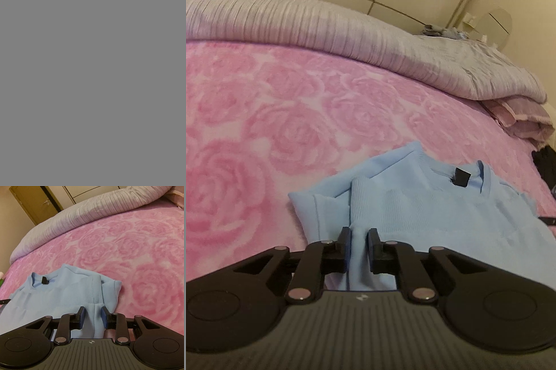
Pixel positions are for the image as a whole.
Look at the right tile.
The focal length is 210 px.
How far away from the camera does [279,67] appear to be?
0.32 metres

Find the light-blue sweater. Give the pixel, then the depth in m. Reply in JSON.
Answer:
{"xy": [437, 211], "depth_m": 0.222}

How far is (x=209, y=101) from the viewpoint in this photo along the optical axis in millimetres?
201

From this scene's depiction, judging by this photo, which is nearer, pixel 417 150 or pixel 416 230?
pixel 416 230

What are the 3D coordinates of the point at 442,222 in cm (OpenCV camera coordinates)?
(7.5, 3.9, 21.4)

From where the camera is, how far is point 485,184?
325 mm

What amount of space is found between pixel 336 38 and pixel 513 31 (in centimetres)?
166.5

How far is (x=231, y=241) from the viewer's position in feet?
0.40

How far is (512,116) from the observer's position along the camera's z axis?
27.80 inches

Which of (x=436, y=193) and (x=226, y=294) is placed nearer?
(x=226, y=294)

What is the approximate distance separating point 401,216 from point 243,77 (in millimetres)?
313

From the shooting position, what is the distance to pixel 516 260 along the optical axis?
23.0 cm

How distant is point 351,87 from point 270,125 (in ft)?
0.67

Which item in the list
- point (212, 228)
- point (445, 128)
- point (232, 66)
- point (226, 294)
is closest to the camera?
point (226, 294)

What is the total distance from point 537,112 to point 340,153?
104.8cm

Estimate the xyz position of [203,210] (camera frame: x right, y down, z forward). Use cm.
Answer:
(-12.7, 2.0, 12.5)

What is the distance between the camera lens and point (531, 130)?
828 millimetres

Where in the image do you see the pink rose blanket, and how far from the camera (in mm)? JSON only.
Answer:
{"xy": [238, 148], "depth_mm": 180}

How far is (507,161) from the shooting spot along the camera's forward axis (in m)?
0.51
